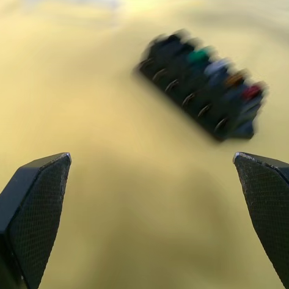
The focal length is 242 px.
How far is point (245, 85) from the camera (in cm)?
16.7
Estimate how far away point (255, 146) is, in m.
0.17
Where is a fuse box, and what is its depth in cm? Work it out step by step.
Position in the image: (203, 85)
Edge pixels: (147, 48), (253, 121)
Size in the image = sqrt((253 - 147)^2 + (121 - 48)^2) = 129 px
True size: about 10.0 cm
Depth = focal length * true size / size in the image = 242 * 10.0 / 129 = 18.8 cm
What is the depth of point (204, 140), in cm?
17.5
